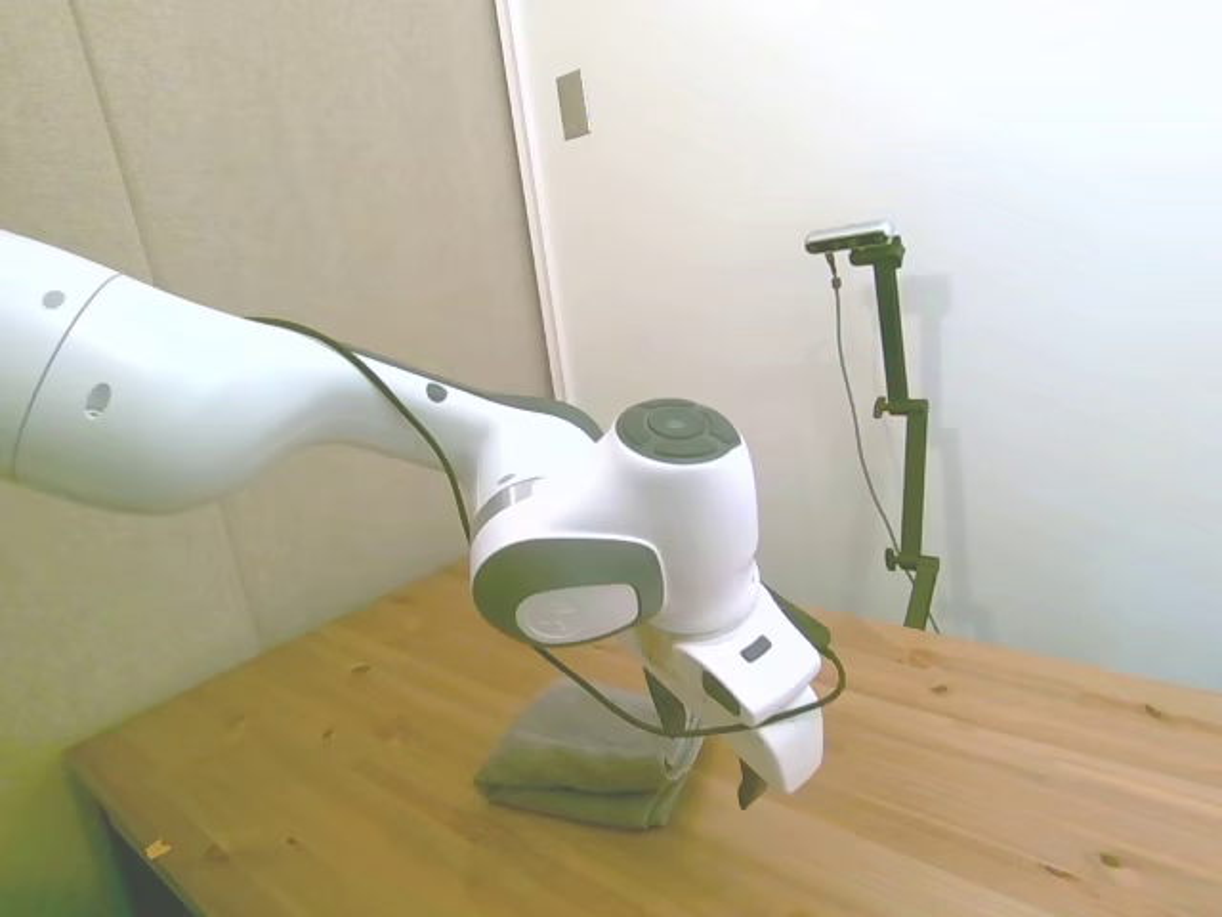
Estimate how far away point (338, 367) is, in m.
0.430
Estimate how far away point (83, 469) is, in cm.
32.3
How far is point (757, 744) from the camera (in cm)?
49.6
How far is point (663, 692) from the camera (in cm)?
60.9
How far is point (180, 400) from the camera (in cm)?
33.0
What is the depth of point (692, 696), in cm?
54.6
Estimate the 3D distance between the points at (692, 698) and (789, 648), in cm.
10.9
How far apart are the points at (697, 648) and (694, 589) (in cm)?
4.9
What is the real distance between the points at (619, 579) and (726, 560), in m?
0.067
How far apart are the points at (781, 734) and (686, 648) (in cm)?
7.8
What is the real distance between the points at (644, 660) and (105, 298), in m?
0.427
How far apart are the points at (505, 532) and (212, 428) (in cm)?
15.6
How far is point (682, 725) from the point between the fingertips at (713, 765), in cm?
4.2
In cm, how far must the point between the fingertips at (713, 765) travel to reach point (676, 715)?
4.9
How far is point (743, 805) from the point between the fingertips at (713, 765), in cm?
4.9
